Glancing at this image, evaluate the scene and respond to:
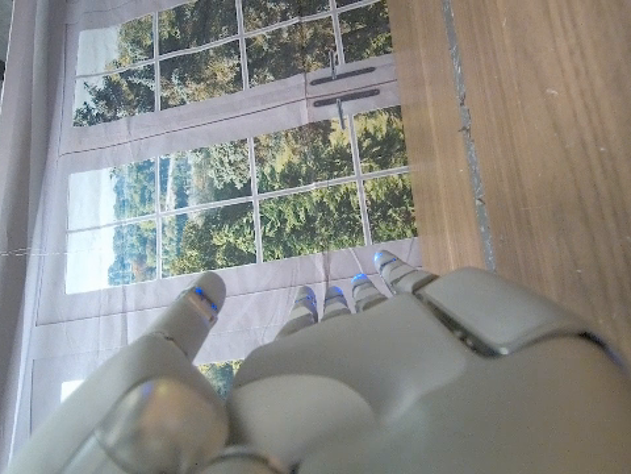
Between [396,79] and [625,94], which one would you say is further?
[396,79]

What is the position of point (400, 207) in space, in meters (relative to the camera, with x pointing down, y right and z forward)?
(-0.047, 0.148, 0.511)

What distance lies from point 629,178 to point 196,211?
0.571 metres

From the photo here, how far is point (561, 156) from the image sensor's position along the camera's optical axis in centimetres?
14.3

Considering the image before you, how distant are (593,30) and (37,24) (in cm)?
102.8

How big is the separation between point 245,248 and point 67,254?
14.26 inches

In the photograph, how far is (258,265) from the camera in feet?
1.727

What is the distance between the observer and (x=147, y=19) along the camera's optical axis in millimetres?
677

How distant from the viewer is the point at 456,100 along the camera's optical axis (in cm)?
26.9

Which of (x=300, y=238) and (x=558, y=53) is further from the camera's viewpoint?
(x=300, y=238)

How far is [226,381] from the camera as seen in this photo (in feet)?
1.629

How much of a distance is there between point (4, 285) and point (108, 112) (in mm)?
371

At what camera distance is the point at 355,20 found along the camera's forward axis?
585 mm

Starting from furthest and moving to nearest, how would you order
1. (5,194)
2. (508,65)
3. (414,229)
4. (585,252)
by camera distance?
(5,194), (414,229), (508,65), (585,252)

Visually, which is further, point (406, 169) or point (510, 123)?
point (406, 169)

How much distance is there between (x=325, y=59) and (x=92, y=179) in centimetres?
52.0

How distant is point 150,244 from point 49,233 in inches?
8.82

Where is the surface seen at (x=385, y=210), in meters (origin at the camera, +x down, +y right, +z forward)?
(-0.043, 0.124, 0.514)

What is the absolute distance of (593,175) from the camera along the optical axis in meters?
0.125

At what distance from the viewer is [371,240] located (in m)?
0.508

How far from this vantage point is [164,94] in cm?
63.0

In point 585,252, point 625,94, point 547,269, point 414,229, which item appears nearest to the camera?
point 625,94

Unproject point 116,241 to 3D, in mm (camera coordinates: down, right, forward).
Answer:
(9, -385, 577)
